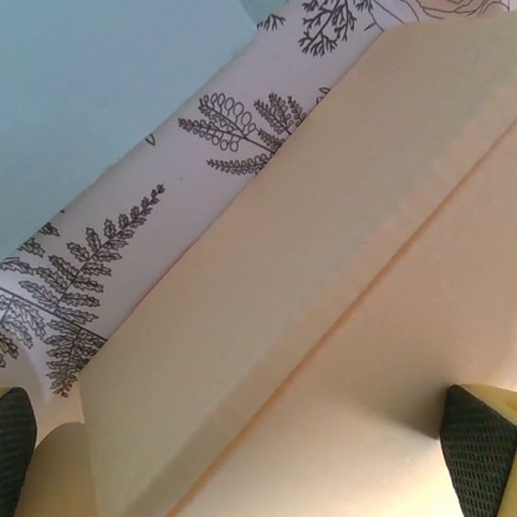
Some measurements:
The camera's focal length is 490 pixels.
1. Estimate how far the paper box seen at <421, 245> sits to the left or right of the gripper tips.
Maybe 0.030m to the right.
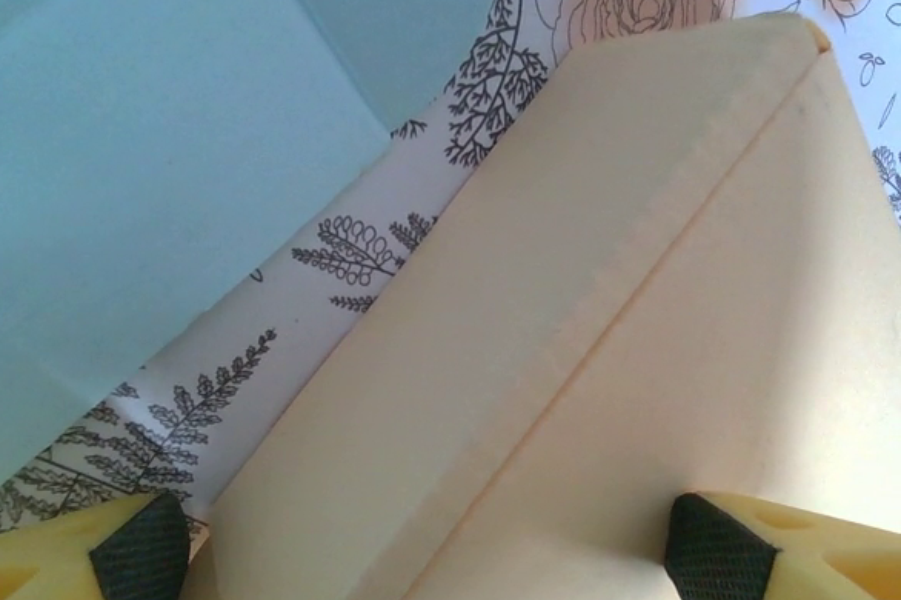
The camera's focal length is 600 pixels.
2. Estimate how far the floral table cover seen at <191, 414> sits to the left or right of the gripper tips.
Maybe 0.036m to the left.
